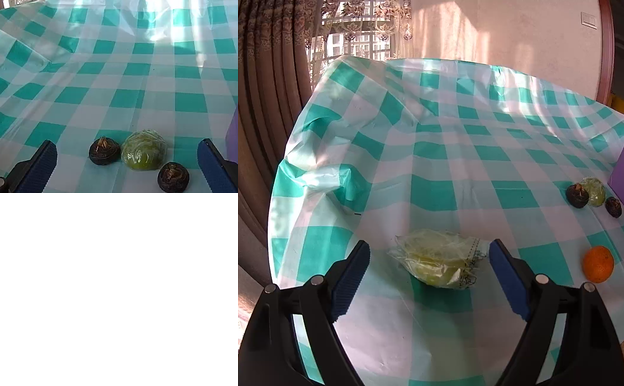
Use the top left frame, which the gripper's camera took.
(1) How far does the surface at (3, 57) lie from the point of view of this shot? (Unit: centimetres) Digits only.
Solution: 42.7
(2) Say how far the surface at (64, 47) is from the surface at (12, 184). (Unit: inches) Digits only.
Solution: 20.6
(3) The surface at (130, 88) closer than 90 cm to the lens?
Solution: yes
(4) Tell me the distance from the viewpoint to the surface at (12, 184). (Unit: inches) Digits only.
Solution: 2.8
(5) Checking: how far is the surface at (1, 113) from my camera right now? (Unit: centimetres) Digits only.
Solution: 34.4
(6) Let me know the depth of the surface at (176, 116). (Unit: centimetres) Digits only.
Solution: 30.5
